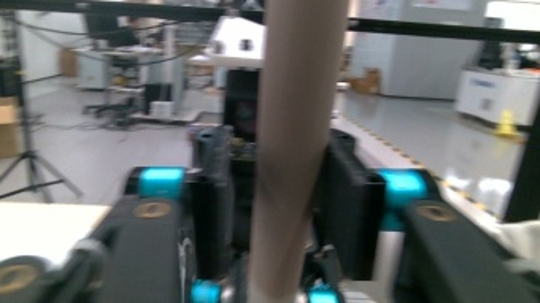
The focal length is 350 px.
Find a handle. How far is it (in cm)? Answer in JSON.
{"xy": [300, 108], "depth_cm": 8.2}
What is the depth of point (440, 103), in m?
5.28
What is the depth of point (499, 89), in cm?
376.4
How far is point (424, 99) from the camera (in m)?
5.25
